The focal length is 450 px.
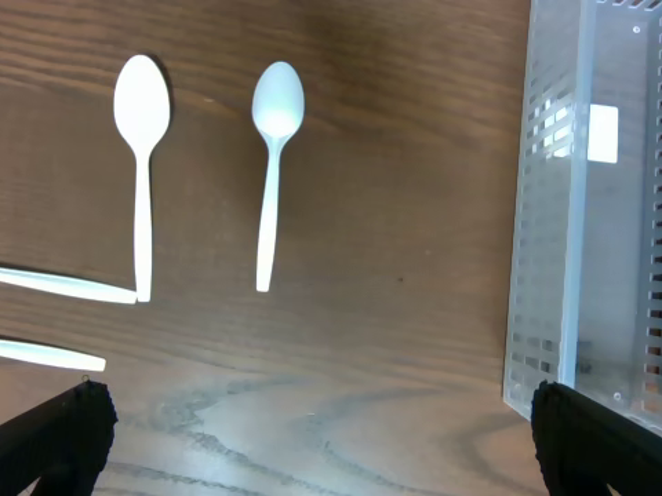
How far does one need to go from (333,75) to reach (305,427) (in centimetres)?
25.7

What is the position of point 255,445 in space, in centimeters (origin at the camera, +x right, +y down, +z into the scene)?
(-5.3, 13.8, 30.9)

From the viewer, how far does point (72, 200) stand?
11.99 inches

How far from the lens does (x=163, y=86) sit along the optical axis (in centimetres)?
31.0

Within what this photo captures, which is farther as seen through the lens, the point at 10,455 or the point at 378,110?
the point at 378,110

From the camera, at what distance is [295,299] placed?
1.047 ft

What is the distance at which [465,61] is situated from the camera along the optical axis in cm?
34.8

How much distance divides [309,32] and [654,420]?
0.39 m

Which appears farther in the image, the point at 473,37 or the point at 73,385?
the point at 473,37

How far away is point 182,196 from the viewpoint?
31.4cm

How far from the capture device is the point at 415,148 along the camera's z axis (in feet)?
1.11

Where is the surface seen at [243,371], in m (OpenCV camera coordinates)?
(-0.062, 0.086, 0.311)

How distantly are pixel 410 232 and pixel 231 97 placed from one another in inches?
6.45

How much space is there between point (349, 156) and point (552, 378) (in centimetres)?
19.7

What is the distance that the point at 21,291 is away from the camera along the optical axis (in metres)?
0.30

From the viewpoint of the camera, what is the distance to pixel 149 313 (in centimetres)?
30.6

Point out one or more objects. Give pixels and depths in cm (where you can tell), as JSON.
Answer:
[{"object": "table", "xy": [397, 343], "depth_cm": 32.6}, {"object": "clear basket", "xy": [590, 207]}]

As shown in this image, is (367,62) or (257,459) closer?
(257,459)
